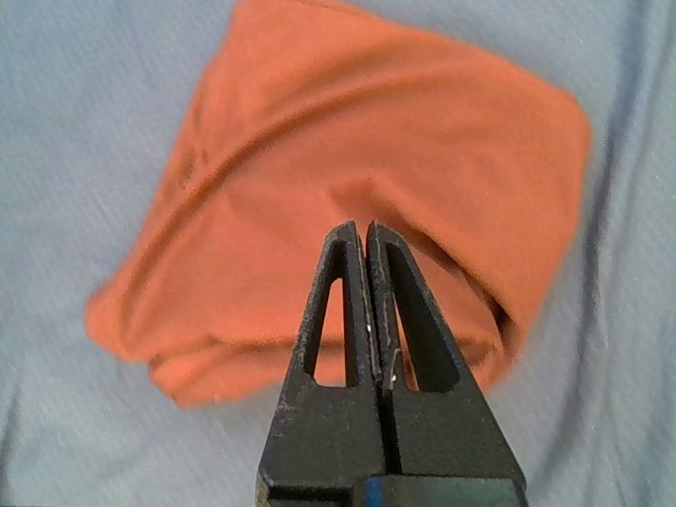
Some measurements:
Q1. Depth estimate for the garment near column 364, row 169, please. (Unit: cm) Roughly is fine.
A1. 29cm

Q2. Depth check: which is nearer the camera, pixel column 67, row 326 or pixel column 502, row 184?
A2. pixel column 502, row 184

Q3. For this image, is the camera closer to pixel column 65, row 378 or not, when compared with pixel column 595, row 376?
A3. no

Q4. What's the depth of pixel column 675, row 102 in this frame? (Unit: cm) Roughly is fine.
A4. 33cm

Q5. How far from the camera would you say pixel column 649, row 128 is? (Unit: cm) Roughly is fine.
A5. 32cm

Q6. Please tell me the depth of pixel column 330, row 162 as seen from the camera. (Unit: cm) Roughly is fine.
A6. 30cm

